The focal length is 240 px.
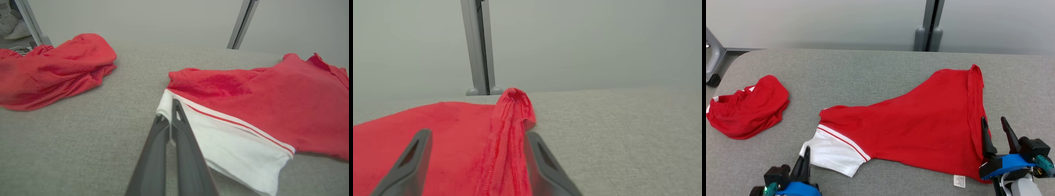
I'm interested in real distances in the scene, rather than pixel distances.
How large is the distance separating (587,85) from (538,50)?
16.5 cm

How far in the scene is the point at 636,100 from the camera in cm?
34.6

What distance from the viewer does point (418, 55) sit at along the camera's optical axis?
61.1 cm

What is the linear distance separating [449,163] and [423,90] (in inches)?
20.53

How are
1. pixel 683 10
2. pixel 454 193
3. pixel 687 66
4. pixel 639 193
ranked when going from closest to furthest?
pixel 454 193 → pixel 639 193 → pixel 683 10 → pixel 687 66

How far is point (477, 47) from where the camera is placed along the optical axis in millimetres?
616

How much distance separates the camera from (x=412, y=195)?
0.072 metres

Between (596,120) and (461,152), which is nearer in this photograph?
(461,152)

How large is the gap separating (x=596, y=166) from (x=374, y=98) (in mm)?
701

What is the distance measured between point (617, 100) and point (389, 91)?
620 millimetres

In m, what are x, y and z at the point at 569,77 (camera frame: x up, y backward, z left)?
(0.053, -0.660, -0.106)

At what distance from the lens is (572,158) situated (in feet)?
0.756

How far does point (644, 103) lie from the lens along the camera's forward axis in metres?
0.337

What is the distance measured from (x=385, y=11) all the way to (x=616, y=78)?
613mm

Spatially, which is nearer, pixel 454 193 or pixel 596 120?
pixel 454 193

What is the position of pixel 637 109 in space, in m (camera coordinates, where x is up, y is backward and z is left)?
(-0.015, -0.322, -0.135)

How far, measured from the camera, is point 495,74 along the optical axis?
0.650 metres

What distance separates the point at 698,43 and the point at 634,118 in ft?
1.467

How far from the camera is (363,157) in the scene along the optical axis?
0.595 feet

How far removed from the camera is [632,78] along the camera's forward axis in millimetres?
665

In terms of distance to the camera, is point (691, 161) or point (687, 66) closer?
point (691, 161)

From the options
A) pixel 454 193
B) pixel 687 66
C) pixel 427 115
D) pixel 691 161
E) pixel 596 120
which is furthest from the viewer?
pixel 687 66

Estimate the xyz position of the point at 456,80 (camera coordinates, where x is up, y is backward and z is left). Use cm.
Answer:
(5.3, -64.9, 19.9)
